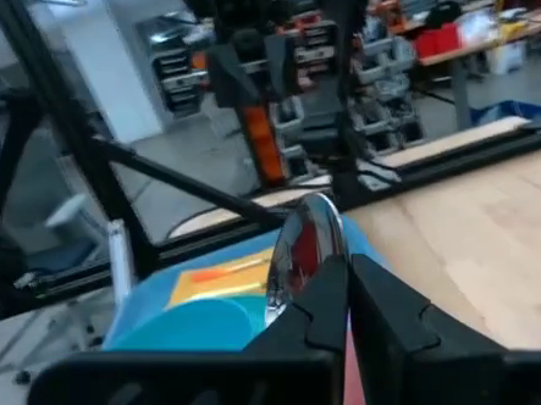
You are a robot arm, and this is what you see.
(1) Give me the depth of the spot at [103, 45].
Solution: I'd estimate 5048 millimeters.
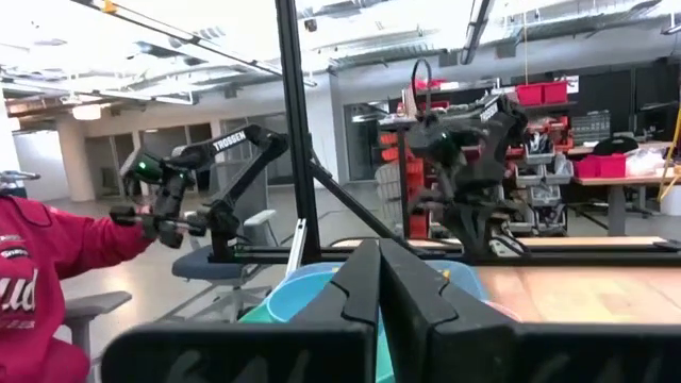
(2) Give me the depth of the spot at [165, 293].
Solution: I'd estimate 2802 millimeters.
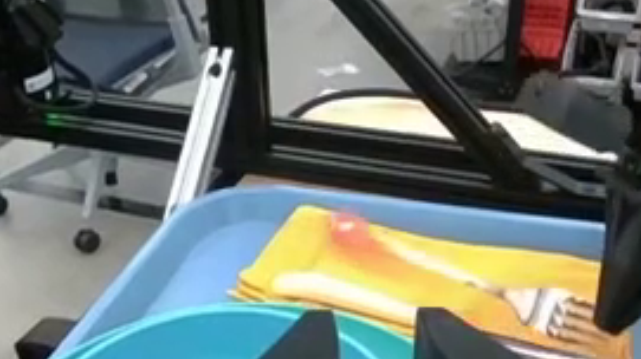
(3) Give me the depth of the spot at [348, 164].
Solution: I'd estimate 611 millimeters.
